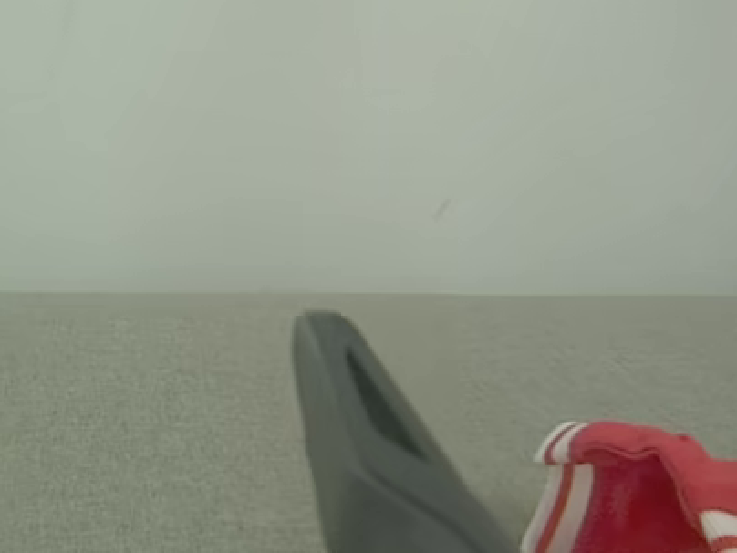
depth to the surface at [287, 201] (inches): 23.5
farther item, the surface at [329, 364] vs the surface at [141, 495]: surface at [141, 495]
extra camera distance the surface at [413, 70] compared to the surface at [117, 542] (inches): 12.7
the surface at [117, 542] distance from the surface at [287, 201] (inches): 14.0
